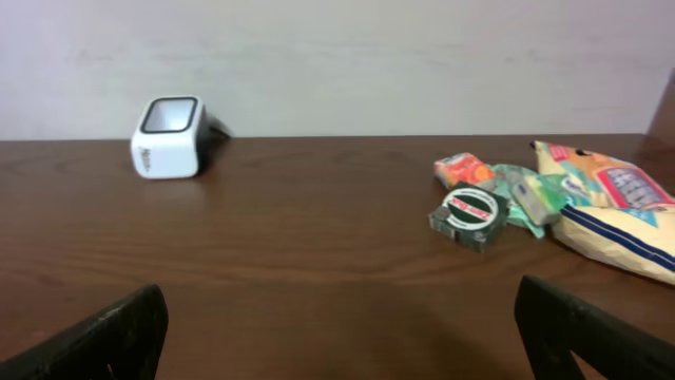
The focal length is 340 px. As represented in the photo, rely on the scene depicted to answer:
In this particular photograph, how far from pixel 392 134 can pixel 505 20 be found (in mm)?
248

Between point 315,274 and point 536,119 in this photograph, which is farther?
point 536,119

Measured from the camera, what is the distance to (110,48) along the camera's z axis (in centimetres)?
54.7

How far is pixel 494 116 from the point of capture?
607 millimetres

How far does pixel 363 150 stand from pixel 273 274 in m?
0.295

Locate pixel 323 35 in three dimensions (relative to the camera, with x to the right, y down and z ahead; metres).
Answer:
(-0.018, -0.241, 0.537)

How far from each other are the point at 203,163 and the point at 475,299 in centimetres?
42.7

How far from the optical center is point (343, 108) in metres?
0.597

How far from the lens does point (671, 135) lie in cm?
57.8

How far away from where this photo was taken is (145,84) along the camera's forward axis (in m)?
0.576

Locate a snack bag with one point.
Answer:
(617, 202)

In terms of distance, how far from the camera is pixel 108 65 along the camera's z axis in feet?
1.841

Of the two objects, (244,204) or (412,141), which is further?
(412,141)

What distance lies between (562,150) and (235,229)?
41.8cm

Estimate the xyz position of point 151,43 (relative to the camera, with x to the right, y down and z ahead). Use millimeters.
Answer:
(-293, -231, 543)

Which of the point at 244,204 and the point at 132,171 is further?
the point at 132,171

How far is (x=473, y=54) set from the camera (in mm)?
553

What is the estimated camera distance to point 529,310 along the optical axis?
8.9 cm
